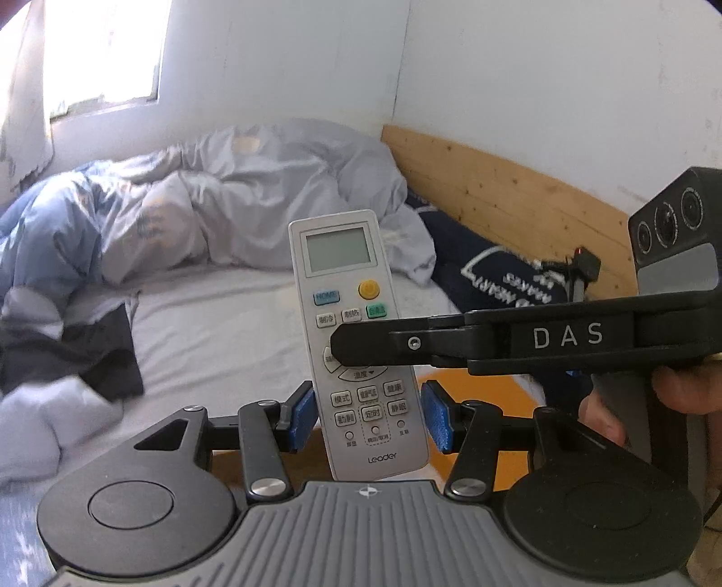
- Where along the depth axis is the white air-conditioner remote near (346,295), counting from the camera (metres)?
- 0.116 metres
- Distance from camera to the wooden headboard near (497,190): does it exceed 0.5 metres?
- yes
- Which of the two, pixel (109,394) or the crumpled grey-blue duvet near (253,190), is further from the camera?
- the crumpled grey-blue duvet near (253,190)
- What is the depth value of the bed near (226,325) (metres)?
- 0.673 metres
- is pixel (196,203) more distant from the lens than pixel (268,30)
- no
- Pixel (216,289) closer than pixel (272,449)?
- no
